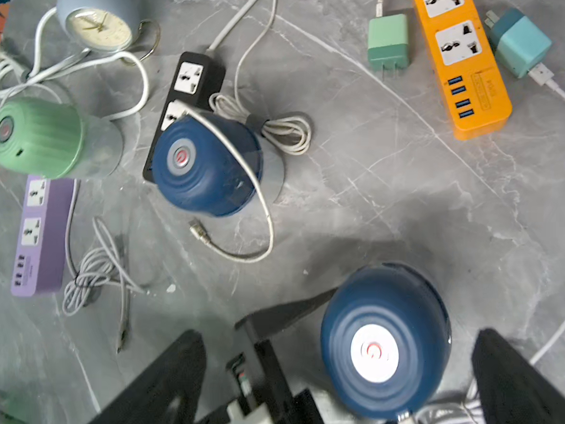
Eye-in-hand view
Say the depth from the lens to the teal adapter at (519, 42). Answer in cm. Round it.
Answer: 28 centimeters
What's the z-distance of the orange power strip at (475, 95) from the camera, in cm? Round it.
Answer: 29 centimeters
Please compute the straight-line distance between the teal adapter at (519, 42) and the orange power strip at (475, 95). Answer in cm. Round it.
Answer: 5 centimeters
